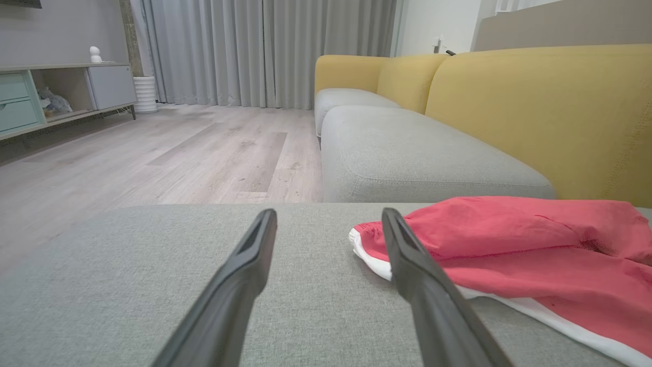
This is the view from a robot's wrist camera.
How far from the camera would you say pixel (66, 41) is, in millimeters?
About 2070 mm.
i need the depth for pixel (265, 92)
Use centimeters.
About 348.5 cm.
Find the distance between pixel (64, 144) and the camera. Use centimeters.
About 173.1 cm.
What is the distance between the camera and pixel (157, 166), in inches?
About 57.9 in.
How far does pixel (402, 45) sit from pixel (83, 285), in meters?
About 3.276 m.
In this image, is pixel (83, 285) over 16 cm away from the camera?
Yes.
